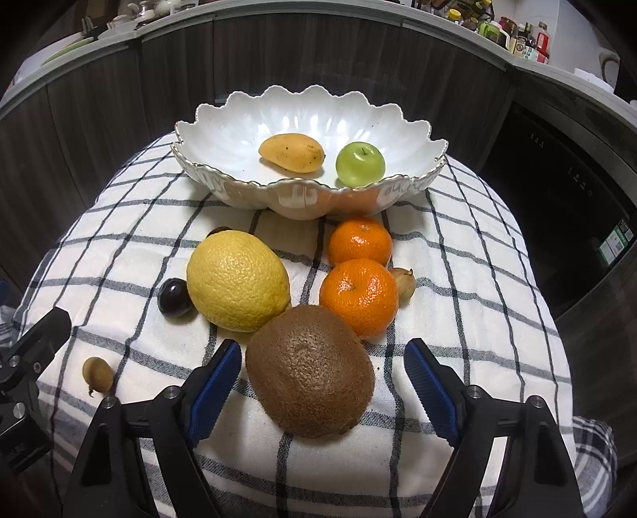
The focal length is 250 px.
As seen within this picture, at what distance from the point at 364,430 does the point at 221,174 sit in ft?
0.572

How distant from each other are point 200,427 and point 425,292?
0.171 meters

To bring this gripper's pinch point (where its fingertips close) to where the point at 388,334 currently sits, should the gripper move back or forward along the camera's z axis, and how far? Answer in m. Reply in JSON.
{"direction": "forward", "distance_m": 0.026}

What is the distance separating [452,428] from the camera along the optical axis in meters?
0.061

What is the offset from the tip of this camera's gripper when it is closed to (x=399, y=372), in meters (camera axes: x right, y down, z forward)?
(0.047, 0.025, 0.011)

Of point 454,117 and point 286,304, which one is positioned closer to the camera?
point 286,304

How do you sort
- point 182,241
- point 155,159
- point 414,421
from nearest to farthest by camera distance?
point 414,421 < point 182,241 < point 155,159

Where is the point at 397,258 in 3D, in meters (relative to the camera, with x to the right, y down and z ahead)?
(0.062, -0.013, 0.197)

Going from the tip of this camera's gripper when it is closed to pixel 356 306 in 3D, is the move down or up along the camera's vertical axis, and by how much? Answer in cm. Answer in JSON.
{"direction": "up", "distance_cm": 1.9}

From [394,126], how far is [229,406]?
35.0 cm

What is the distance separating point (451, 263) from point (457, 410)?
166 mm

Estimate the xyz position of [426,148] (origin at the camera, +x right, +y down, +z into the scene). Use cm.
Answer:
(11.5, -14.0, 22.8)

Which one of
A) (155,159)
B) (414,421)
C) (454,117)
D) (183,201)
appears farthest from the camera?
(454,117)

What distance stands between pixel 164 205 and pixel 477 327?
1.015 feet

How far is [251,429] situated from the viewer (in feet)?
0.358

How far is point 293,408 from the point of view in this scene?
0.282 ft

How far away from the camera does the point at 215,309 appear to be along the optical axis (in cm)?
11.3

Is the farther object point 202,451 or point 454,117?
point 454,117

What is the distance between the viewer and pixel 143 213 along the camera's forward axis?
0.643 feet

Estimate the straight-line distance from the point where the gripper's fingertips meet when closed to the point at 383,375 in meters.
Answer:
0.045

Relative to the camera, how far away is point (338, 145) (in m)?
0.304

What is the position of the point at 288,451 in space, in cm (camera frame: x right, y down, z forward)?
(-1.8, 9.4, 10.4)

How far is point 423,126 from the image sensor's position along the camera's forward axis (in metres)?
0.242

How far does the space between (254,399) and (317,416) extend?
0.171 feet

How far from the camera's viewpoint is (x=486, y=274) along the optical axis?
0.200m

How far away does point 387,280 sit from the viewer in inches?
5.33

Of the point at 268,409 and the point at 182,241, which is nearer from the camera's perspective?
the point at 268,409
